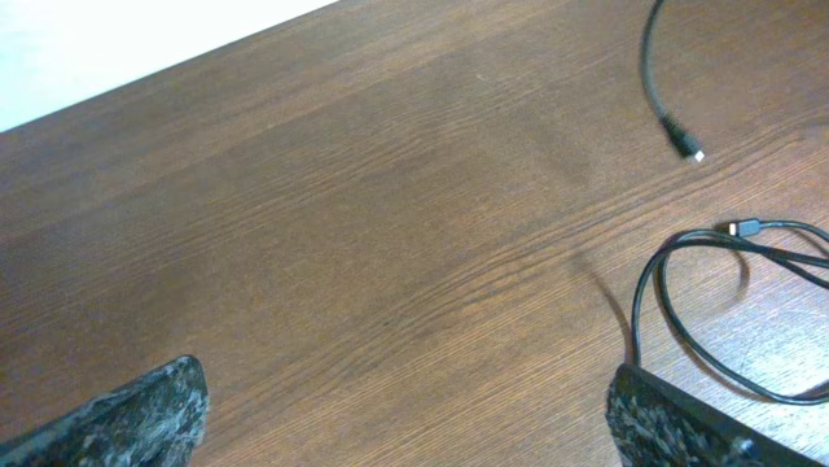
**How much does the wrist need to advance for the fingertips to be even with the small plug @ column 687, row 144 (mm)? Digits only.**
345

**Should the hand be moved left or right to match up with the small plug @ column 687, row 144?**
right

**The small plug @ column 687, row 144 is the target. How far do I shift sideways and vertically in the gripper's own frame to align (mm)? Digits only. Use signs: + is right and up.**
[273, -32]

